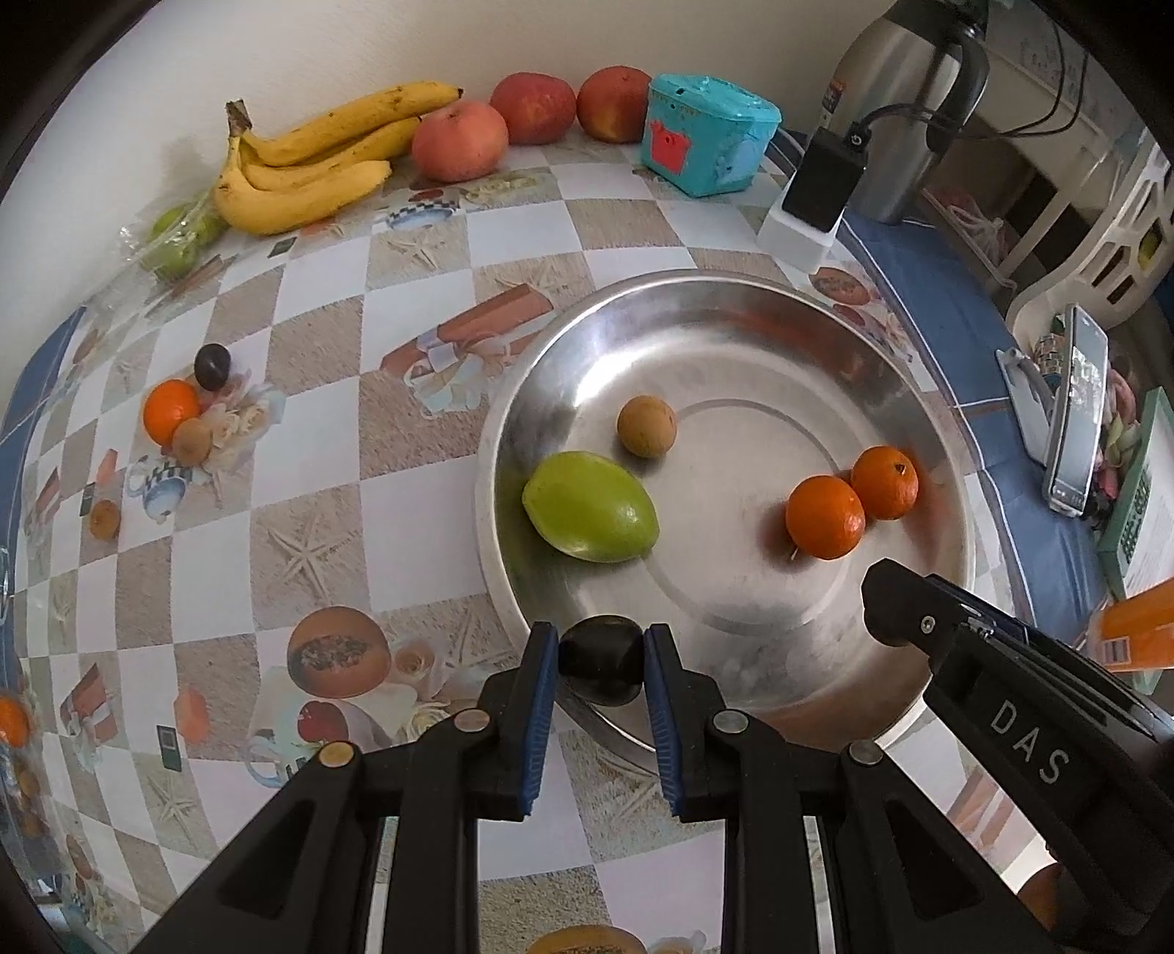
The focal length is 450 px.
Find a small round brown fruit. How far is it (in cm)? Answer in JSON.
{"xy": [646, 425], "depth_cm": 18.4}
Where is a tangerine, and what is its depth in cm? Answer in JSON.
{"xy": [825, 514], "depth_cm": 16.9}
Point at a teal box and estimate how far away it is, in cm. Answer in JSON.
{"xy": [723, 147], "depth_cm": 22.4}
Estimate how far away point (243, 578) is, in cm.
17.0
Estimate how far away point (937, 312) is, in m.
0.267
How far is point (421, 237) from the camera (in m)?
0.237
